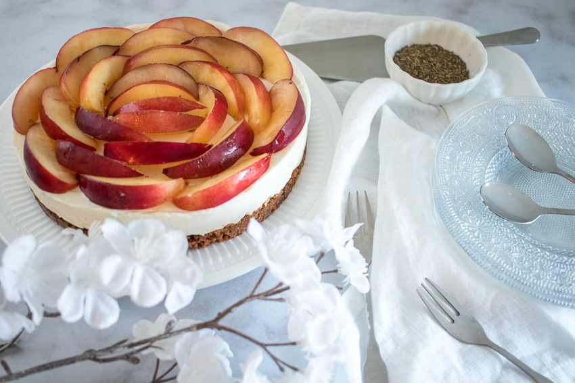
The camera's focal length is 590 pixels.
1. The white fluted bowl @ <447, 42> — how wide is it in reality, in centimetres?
8.5 cm
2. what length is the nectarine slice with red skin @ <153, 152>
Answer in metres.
0.064 m
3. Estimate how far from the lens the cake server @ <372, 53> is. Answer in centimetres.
53.2 cm
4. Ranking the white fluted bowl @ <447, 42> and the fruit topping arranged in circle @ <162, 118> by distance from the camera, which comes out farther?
the white fluted bowl
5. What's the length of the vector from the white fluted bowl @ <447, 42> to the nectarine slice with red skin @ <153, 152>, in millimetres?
291 mm
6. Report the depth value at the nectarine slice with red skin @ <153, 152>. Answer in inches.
13.8 in
